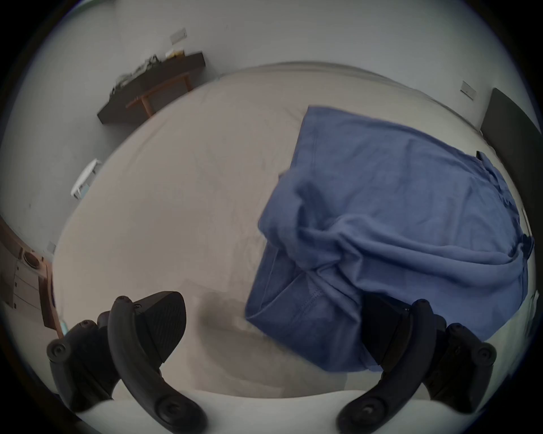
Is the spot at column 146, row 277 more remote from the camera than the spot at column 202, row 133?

No

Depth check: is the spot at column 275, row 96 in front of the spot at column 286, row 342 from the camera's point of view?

No

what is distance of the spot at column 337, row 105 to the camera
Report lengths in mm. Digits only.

251

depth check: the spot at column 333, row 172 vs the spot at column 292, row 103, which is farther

spot at column 292, row 103

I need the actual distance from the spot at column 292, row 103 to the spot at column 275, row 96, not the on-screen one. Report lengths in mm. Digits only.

71

